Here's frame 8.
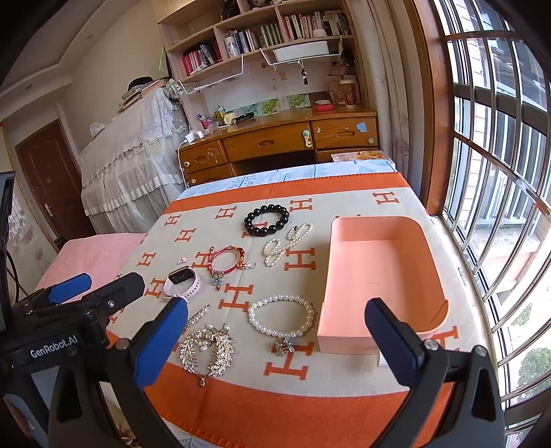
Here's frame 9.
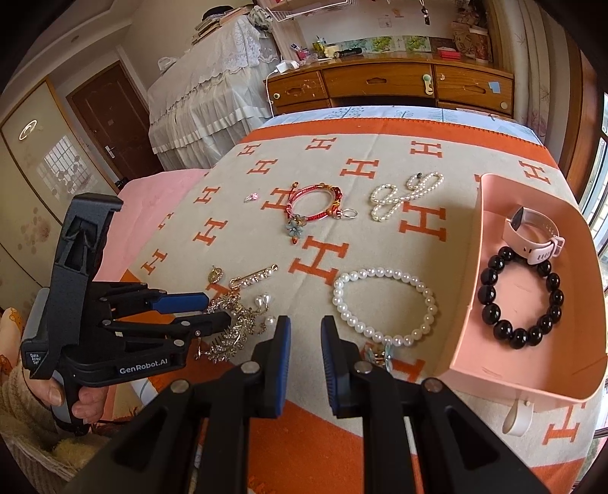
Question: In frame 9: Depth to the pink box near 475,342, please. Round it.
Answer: 12 centimeters

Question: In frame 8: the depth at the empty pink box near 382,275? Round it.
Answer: 25 centimeters

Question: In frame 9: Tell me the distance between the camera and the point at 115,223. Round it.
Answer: 96 centimeters

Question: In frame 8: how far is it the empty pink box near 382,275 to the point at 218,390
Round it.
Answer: 25 centimeters

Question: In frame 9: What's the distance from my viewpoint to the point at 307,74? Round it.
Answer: 83 centimeters

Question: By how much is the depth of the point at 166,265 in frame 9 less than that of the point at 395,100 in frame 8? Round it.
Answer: 41 centimeters

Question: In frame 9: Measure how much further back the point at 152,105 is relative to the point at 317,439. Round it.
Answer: 137 centimeters

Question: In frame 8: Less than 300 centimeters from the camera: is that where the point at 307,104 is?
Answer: yes

